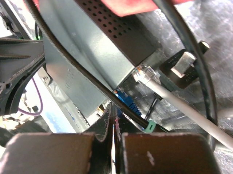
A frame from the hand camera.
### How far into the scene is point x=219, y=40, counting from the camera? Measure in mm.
About 80 mm

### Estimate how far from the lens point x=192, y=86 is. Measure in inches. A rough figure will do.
About 4 in

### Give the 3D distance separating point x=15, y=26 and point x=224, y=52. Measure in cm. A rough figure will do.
About 37 cm

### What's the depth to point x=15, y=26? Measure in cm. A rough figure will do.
About 30 cm

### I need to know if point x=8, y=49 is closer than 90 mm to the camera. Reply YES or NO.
NO

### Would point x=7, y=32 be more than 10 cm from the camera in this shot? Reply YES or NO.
YES

